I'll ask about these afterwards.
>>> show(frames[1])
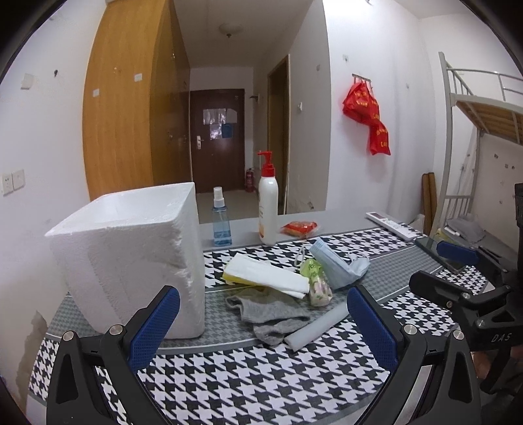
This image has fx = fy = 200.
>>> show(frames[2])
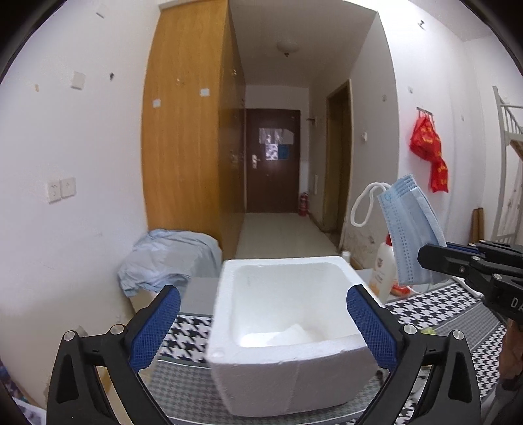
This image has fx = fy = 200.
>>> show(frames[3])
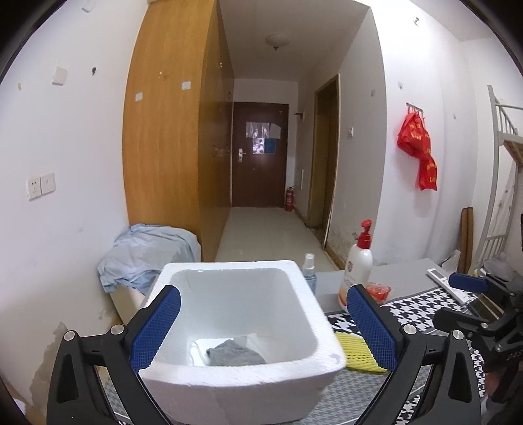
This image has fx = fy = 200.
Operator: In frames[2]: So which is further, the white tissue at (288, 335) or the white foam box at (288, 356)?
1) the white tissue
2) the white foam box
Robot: 1
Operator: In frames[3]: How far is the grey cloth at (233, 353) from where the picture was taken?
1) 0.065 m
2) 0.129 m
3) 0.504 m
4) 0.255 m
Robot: 4
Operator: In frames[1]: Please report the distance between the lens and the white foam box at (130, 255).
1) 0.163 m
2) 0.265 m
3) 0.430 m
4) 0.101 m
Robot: 1
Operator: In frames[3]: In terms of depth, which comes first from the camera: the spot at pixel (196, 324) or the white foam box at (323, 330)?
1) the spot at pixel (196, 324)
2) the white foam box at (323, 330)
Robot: 2
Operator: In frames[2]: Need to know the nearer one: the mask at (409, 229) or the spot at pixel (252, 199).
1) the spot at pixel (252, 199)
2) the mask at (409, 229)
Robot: 2
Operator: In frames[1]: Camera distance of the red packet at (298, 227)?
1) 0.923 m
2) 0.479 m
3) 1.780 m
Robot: 2
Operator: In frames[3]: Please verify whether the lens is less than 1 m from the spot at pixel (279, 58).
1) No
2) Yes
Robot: 1
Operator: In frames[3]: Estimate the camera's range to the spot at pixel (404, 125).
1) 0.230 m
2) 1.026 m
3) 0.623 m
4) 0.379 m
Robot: 2
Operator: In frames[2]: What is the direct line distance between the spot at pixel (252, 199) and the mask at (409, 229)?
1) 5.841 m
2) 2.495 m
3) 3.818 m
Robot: 3
